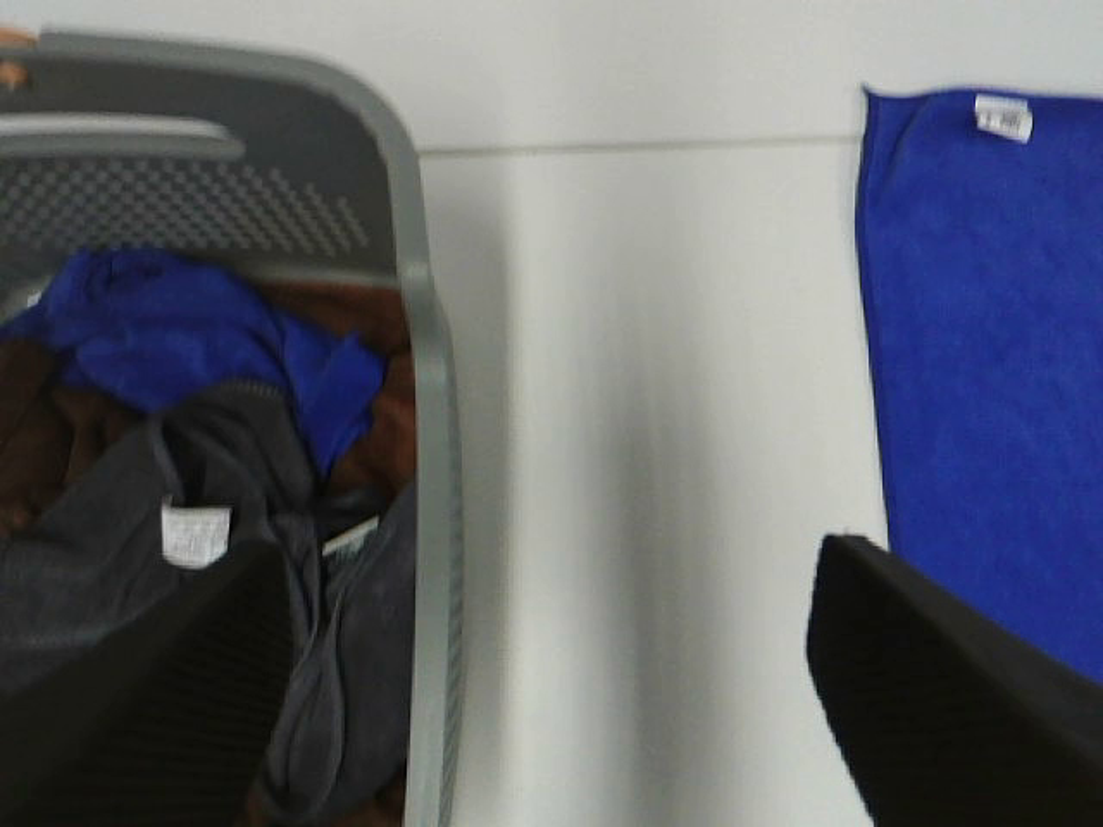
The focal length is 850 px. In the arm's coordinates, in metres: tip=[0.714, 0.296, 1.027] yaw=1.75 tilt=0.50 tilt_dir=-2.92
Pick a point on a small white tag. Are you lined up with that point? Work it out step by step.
Small white tag: at (347, 543)
Where the gripper would land: (546, 523)
Error right in the image ≈ -0.082 m
Error up in the image ≈ -0.006 m
Image right, in the arm's axes = (cos(yaw), sin(yaw)) = (cos(1.75), sin(1.75)) = (-0.178, 0.984)
Image up, in the arm's axes = (-sin(yaw), cos(yaw)) = (-0.984, -0.178)
Move = error right × image right + error up × image up = -0.082 × (-0.178, 0.984) + (-0.006) × (-0.984, -0.178) = (0.021, -0.080) m
Goal = tip + move = (0.714, 0.296) + (0.021, -0.080) = (0.735, 0.216) m
Length of the move = √(0.021² + (-0.080)²) = 0.083 m
Lined up (within 0.02 m)? 0.083 ≥ 0.02, so no
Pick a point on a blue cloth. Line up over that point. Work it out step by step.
Blue cloth: at (147, 326)
Where the gripper would land: (546, 523)
Error right in the image ≈ -0.166 m
Error up in the image ≈ 0.081 m
Image right, in the arm's axes = (cos(yaw), sin(yaw)) = (cos(1.75), sin(1.75)) = (-0.178, 0.984)
Image up, in the arm's axes = (-sin(yaw), cos(yaw)) = (-0.984, -0.178)
Move = error right × image right + error up × image up = -0.166 × (-0.178, 0.984) + 0.081 × (-0.984, -0.178) = (-0.050, -0.178) m
Goal = tip + move = (0.714, 0.296) + (-0.050, -0.178) = (0.664, 0.118) m
Length of the move = √((-0.050)² + (-0.178)²) = 0.185 m
Already lined up (within 0.02 m)? 0.185 ≥ 0.02, so no
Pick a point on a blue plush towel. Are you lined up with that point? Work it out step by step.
Blue plush towel: at (978, 223)
Where the gripper would land: (546, 523)
Error right in the image ≈ 0.218 m
Error up in the image ≈ 0.157 m
Image right, in the arm's axes = (cos(yaw), sin(yaw)) = (cos(1.75), sin(1.75)) = (-0.178, 0.984)
Image up, in the arm's axes = (-sin(yaw), cos(yaw)) = (-0.984, -0.178)
Move = error right × image right + error up × image up = 0.218 × (-0.178, 0.984) + 0.157 × (-0.984, -0.178) = (-0.193, 0.187) m
Goal = tip + move = (0.714, 0.296) + (-0.193, 0.187) = (0.521, 0.483) m
Length of the move = √((-0.193)² + 0.187²) = 0.269 m
Lined up (within 0.02 m)? 0.269 ≥ 0.02, so no
